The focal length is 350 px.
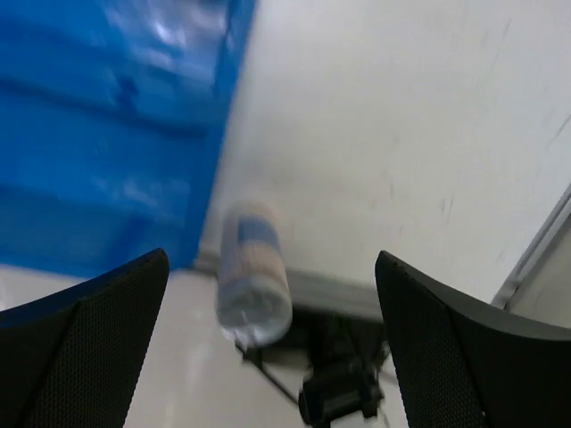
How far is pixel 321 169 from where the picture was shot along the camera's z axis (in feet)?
1.228

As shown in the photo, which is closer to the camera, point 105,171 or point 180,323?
point 105,171

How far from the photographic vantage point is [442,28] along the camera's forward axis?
32.9 cm

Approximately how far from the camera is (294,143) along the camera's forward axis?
35.9cm

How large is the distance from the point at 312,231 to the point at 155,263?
11.02 inches

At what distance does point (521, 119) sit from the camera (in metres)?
0.377

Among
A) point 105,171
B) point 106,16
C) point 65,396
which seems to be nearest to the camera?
point 65,396

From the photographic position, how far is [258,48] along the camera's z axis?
0.317 m

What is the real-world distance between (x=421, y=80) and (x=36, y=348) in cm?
37.2

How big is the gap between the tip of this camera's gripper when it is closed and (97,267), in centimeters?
21.6

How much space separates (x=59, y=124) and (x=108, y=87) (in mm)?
59

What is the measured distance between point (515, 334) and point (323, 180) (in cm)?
32.3

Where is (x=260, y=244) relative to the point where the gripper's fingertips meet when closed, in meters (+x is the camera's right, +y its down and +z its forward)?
(-0.017, 0.007, 0.179)

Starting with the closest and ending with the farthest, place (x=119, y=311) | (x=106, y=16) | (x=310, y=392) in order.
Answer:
(x=119, y=311) < (x=106, y=16) < (x=310, y=392)

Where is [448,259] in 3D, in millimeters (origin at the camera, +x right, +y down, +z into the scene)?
(208, 51, 445)

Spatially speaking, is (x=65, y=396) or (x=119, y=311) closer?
(x=65, y=396)

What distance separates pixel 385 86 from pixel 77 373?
34.5cm

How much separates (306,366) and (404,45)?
0.413 metres

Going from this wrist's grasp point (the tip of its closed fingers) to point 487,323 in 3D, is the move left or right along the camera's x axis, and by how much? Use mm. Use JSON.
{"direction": "right", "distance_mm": 50}

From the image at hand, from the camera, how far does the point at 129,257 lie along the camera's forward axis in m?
0.323

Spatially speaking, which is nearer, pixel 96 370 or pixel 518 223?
pixel 96 370

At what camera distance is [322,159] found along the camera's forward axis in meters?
0.369

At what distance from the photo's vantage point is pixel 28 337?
7.0cm

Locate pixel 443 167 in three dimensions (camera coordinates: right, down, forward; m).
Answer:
(0.177, -0.058, 0.390)

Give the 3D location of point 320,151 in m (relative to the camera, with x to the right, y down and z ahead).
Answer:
(0.037, -0.071, 0.366)

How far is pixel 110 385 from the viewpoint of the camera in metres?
0.102

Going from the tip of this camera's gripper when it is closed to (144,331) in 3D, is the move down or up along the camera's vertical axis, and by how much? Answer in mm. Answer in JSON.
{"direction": "down", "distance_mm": 24}
